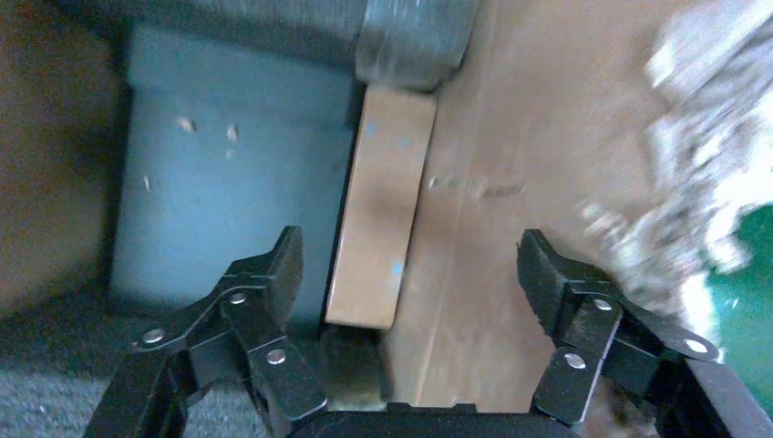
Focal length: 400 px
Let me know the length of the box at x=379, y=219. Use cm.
Around 17.6 centimetres, longest side.

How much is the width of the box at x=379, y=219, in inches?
Maybe 2.0 inches.

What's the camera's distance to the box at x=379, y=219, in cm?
Somewhere near 29.2 centimetres.

